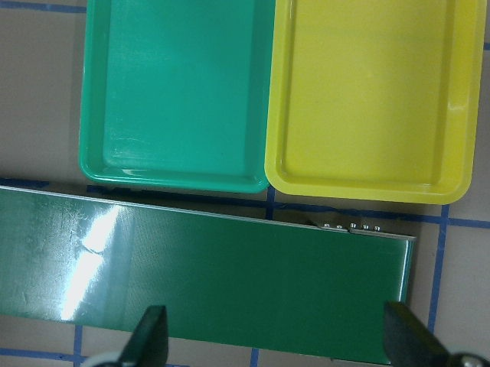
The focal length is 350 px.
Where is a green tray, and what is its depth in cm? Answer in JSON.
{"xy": [178, 69], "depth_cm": 47.4}
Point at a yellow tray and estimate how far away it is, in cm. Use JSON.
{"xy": [375, 79], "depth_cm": 47.5}
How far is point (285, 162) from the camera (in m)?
0.479
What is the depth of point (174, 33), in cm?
47.2
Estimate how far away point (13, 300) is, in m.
0.417
